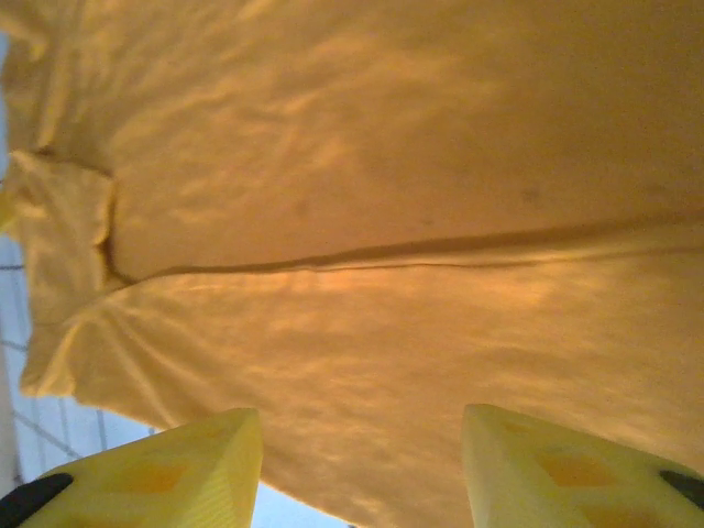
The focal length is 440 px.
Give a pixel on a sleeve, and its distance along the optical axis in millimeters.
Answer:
(66,219), 371 millimeters

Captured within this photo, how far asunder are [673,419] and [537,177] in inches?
3.15

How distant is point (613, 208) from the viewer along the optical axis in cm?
12.6

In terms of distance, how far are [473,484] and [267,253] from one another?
158mm

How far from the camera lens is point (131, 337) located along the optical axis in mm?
320

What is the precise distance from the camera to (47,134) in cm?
38.6

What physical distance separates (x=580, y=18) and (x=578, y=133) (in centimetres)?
3.3

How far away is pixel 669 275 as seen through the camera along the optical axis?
4.69 inches

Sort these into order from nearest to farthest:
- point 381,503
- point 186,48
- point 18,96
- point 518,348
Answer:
point 518,348, point 381,503, point 186,48, point 18,96

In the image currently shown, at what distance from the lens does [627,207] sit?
12.3 centimetres

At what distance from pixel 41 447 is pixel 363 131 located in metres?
0.593

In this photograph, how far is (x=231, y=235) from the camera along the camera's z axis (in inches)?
9.31

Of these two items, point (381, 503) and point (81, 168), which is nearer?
point (381, 503)

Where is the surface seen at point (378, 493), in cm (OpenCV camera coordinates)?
(1.2, 10.0, 19.3)

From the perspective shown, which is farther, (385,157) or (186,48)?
(186,48)

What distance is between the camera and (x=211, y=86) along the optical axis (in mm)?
231

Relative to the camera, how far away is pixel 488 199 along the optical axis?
0.148 m

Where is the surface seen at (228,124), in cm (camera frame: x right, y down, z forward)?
(-6.5, -7.5, 22.7)
